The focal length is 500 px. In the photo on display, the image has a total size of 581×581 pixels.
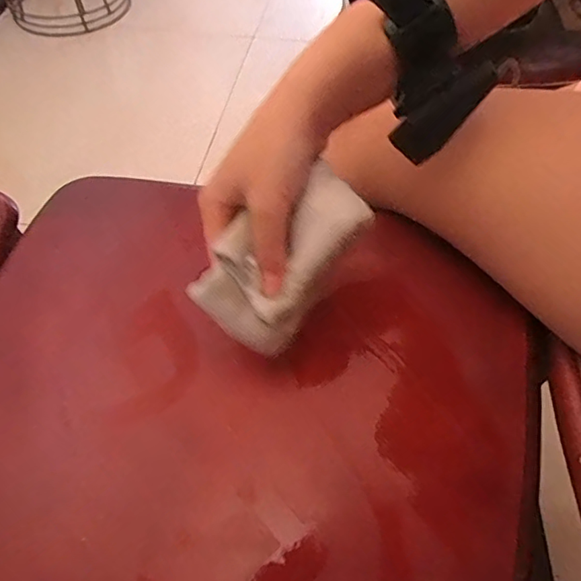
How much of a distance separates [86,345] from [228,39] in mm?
1554

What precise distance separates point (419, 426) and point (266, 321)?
0.437ft

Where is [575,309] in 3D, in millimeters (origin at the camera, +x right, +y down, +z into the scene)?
(192, 13, 335)

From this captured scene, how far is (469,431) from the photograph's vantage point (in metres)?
0.334

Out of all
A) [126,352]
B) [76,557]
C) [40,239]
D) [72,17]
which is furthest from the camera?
[72,17]

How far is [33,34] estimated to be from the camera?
1.415 m

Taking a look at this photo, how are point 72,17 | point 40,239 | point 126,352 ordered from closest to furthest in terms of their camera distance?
point 126,352 < point 40,239 < point 72,17

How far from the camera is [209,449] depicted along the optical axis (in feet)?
1.118

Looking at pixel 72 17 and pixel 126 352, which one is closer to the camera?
pixel 126 352

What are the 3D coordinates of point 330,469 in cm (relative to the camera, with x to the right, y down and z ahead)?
(2.7, 12.2, 33.9)

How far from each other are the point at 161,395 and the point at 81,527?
92mm

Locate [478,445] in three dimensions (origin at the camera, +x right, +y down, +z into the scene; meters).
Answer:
(0.124, 0.102, 0.327)

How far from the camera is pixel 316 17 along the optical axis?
5.392 ft

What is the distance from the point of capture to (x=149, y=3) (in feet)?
5.128

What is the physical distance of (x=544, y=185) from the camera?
0.998ft

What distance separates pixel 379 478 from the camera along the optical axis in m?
0.331

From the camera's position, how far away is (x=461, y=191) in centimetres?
34.3

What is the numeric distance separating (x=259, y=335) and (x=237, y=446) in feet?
0.292

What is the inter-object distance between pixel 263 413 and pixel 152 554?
111 millimetres

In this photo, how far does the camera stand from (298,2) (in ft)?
5.399

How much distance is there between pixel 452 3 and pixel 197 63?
1.508 m

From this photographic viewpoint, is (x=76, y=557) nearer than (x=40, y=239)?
Yes

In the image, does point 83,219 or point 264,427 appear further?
point 83,219
